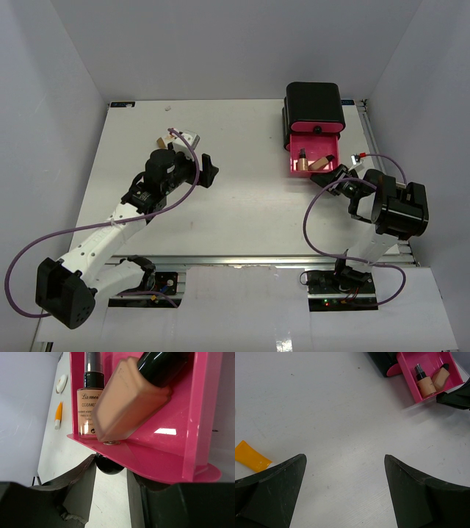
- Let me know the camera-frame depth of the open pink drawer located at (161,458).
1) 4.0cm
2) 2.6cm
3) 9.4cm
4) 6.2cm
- 3
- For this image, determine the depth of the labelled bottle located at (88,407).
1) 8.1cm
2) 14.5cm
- 2
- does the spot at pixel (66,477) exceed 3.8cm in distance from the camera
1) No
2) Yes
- 2
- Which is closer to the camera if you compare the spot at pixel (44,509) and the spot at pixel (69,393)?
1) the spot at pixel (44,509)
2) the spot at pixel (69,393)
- 1
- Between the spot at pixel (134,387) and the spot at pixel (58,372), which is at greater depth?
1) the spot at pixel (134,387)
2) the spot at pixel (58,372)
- 2
